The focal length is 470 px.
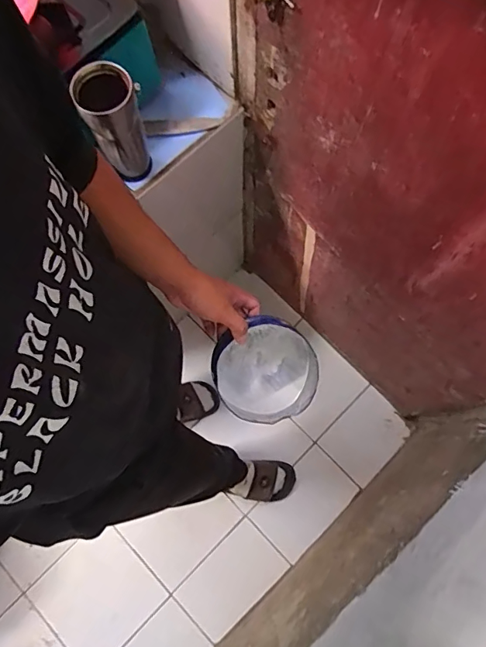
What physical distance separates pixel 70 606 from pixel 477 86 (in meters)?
1.501

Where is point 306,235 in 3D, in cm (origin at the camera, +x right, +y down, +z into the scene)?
(13.3, -18.5, 97.1)

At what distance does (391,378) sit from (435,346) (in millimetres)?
348

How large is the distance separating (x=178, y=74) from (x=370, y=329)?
0.666m

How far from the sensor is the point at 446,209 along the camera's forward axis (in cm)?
59.1

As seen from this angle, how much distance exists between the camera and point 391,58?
48.8cm

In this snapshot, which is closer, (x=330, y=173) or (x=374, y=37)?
(x=374, y=37)

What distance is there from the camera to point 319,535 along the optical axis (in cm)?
129.8

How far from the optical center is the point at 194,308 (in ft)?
1.982

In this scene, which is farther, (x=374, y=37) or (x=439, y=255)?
(x=439, y=255)

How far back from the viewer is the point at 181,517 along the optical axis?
1.351 meters

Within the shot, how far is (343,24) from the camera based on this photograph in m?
0.501

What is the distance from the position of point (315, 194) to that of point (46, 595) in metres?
1.298

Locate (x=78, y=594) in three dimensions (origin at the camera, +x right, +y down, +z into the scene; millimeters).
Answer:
(-462, 763, 1331)

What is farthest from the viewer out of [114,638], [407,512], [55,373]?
[114,638]

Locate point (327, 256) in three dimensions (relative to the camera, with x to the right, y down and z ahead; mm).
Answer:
(176, -141, 969)

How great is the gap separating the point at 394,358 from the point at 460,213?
1.796 feet

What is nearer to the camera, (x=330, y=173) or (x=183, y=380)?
(x=330, y=173)

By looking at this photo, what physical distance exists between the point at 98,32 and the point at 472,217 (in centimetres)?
57.3

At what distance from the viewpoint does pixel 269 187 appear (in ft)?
3.108

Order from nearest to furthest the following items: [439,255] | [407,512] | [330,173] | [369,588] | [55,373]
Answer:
[55,373]
[439,255]
[330,173]
[369,588]
[407,512]

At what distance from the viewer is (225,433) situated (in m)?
1.391

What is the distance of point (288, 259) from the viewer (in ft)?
3.786
